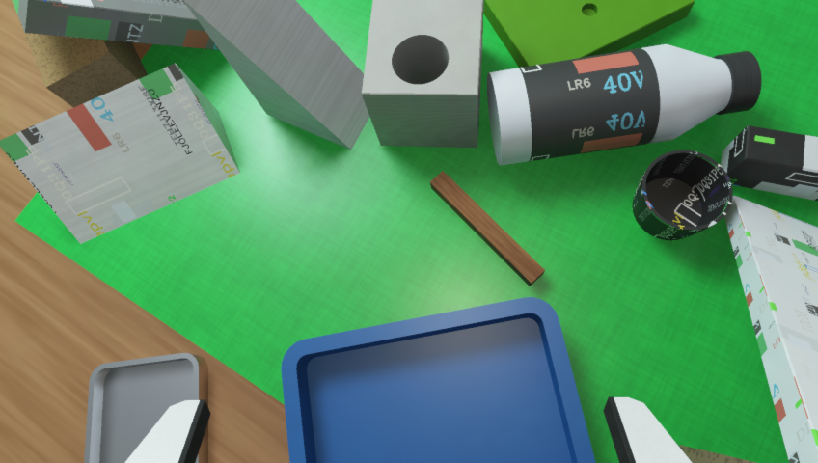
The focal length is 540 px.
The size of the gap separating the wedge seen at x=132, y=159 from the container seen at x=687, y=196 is 223 millimeters.
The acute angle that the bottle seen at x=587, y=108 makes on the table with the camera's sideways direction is 6 deg.
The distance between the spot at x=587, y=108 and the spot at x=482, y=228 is 79 millimeters.
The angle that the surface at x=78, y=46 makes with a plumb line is 90 deg.
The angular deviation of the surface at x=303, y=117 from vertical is 0 deg.
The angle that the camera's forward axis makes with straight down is 18 deg.
